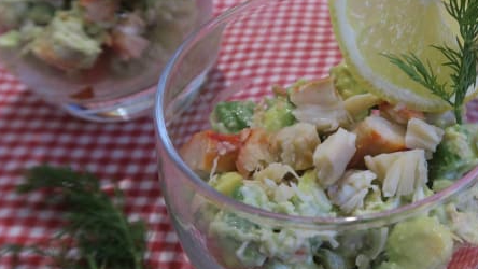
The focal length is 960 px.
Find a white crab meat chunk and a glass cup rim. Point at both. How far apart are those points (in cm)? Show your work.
White crab meat chunk: pixel (399, 171), depth ≈ 24.1 cm
Glass cup rim: pixel (298, 218), depth ≈ 21.6 cm
Difference in the image plane ≈ 2.6 cm
Depth difference = 24.1 - 21.6 = 2.5 cm
Distance = √(difference in the image plane² + depth difference²) = √(2.6² + 2.5²) = 3.6 cm
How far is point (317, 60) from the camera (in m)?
0.341
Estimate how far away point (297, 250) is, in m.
0.225
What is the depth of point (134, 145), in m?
0.339
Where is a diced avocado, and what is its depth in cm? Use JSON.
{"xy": [420, 248], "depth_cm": 22.7}
